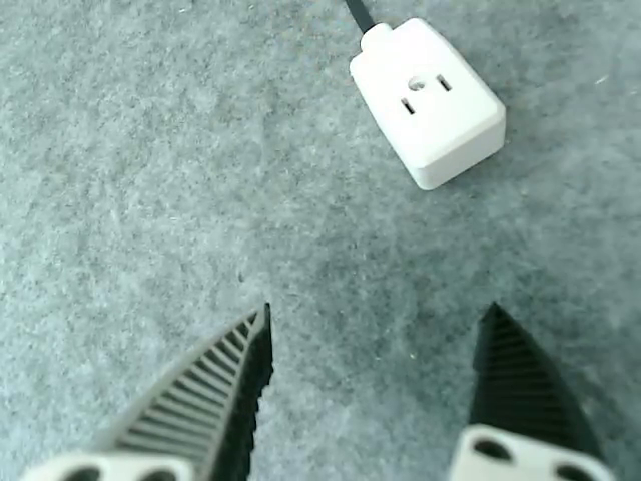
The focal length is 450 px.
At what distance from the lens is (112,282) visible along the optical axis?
6.77 inches

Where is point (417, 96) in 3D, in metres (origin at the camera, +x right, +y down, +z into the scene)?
(0.026, -0.038, 0.121)

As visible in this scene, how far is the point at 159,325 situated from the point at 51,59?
0.135 m

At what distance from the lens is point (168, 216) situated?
6.59 inches

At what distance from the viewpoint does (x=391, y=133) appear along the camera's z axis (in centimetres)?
12.4

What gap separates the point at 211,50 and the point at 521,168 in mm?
119

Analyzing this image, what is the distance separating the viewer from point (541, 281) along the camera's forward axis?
4.87 inches

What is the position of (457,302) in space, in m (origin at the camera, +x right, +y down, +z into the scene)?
(0.040, 0.017, 0.130)

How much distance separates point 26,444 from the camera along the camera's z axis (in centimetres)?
17.6

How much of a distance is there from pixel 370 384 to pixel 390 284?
1.20 inches

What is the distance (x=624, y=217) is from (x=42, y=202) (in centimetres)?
20.9

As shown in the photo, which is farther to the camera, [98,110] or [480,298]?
[98,110]

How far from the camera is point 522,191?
128 millimetres

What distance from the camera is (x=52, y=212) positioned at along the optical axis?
0.188 m

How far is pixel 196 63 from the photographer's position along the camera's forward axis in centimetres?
17.3

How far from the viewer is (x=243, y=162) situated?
0.160 metres

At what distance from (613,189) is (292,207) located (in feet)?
0.302

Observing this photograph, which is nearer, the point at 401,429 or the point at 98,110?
the point at 401,429

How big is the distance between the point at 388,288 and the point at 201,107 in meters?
0.097

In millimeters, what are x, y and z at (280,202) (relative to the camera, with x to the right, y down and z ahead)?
(-13, -13, 153)

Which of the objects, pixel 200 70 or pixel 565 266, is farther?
pixel 200 70
